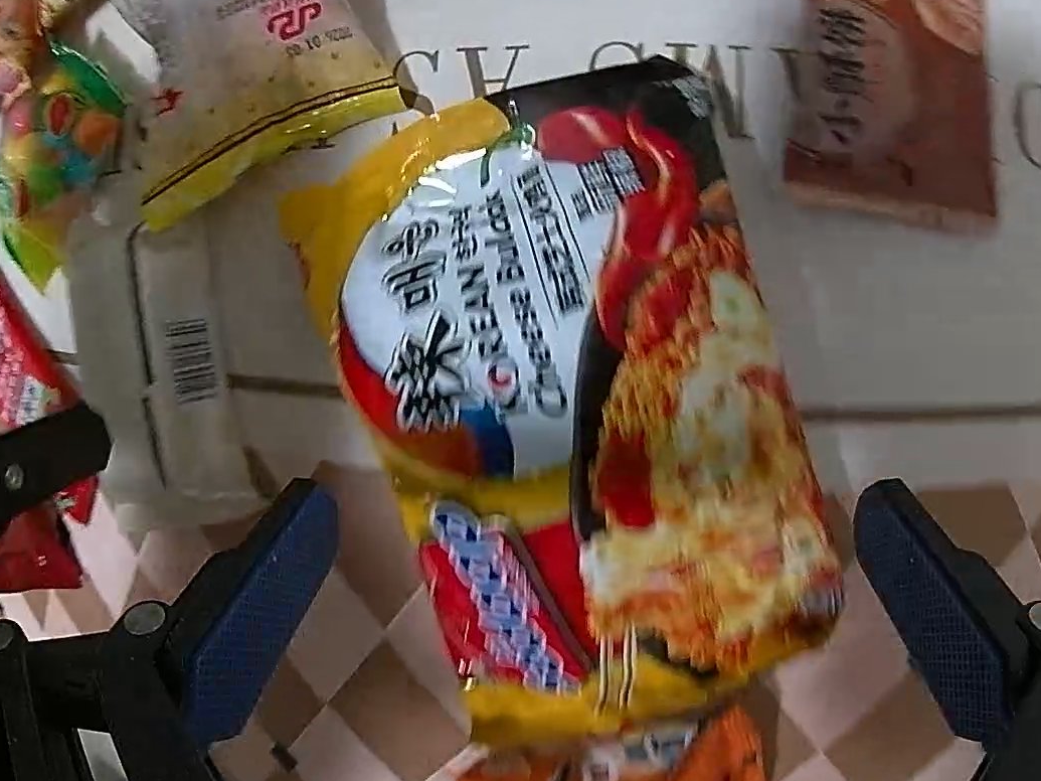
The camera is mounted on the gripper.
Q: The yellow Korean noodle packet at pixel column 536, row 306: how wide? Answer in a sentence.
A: A gripper closing on the yellow Korean noodle packet at pixel column 536, row 306 needs an opening of about 0.091 m.
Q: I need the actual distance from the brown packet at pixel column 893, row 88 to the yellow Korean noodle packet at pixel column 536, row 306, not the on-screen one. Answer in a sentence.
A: The brown packet at pixel column 893, row 88 and the yellow Korean noodle packet at pixel column 536, row 306 sit about 0.098 m from each other.
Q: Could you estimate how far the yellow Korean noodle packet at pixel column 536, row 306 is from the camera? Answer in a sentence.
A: The yellow Korean noodle packet at pixel column 536, row 306 sits 0.127 m from the camera.
